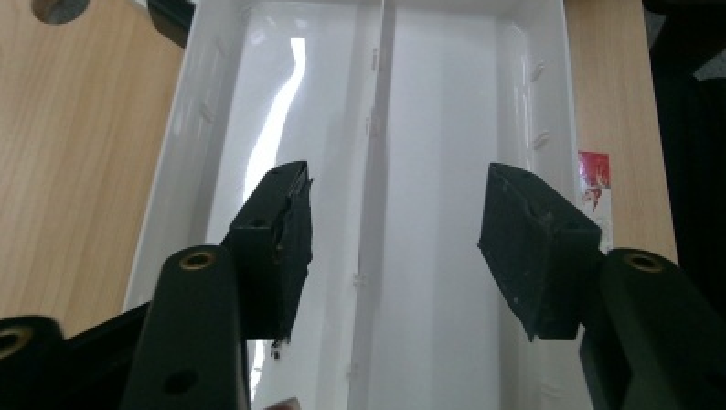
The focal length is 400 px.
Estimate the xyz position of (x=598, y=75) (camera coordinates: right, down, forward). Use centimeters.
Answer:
(20.3, -11.1, 33.2)

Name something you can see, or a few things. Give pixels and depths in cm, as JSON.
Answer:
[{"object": "thin divider", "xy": [381, 125], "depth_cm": 19.7}]

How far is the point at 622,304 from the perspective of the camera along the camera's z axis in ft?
0.214

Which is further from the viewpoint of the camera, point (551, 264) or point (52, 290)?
point (52, 290)

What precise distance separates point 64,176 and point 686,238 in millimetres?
546

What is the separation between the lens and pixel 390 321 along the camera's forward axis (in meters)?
0.173

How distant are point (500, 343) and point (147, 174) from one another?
0.277 metres

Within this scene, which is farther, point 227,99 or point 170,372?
point 227,99

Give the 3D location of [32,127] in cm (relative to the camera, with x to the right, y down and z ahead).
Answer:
(-26.3, -6.2, 31.9)

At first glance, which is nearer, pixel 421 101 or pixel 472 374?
pixel 472 374

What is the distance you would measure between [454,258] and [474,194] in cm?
3.3

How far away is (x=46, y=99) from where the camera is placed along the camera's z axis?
1.068ft

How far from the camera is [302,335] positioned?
0.173 metres

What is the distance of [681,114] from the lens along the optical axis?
16.03 inches

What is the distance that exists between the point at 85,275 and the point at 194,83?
0.623 feet

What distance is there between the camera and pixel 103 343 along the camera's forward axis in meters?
0.070

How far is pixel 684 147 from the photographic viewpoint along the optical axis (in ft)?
1.295

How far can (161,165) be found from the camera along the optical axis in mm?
170
